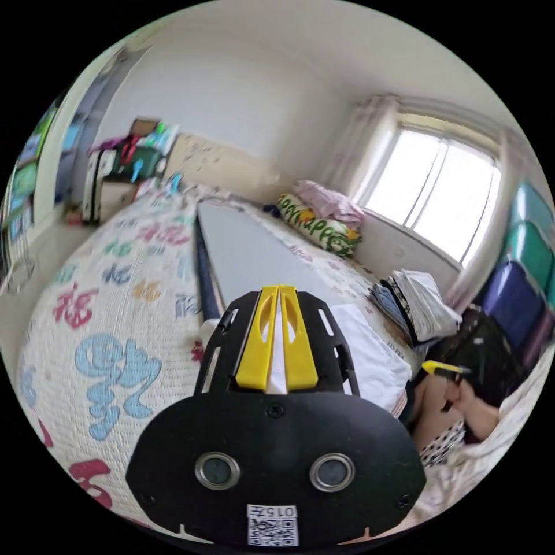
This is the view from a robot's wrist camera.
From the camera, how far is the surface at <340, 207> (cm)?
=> 221.3
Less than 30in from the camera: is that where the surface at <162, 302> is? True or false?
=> true
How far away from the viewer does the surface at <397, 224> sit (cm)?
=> 227.5
